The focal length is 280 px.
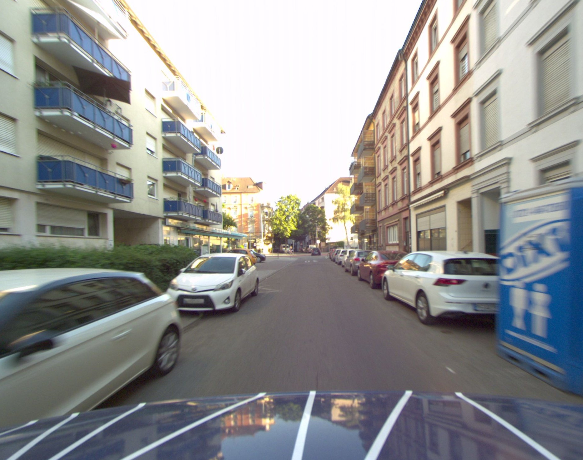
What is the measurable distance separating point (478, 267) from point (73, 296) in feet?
18.9

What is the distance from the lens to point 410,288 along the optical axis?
595cm

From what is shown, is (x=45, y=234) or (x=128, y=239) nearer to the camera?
(x=45, y=234)

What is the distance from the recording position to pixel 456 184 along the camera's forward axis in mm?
11916

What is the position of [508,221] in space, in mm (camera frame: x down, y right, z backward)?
(-108, 2847, -3512)

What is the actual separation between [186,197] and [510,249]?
23.8 metres

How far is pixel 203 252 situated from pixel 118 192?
45.7ft

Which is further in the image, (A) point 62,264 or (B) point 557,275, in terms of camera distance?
(A) point 62,264

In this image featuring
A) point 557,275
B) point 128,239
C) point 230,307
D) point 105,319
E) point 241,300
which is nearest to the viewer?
point 557,275

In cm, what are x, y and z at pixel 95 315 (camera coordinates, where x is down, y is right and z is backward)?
(88, -199, -302)

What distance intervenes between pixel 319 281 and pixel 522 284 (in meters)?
10.7

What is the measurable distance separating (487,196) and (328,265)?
15640 mm

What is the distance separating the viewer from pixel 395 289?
22.7 ft

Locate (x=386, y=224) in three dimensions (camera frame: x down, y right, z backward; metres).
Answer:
(-0.45, 8.52, -24.67)

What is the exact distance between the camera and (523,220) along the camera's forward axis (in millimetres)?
3280

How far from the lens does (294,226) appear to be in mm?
71044

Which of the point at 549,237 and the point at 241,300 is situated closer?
the point at 549,237

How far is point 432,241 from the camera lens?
1492 centimetres

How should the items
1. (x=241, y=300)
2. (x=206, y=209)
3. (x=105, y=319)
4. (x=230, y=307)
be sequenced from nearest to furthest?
1. (x=105, y=319)
2. (x=230, y=307)
3. (x=241, y=300)
4. (x=206, y=209)

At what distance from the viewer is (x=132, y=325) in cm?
320

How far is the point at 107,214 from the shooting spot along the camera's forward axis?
1530 centimetres

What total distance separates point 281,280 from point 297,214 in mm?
59312

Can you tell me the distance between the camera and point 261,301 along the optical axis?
9.32 meters
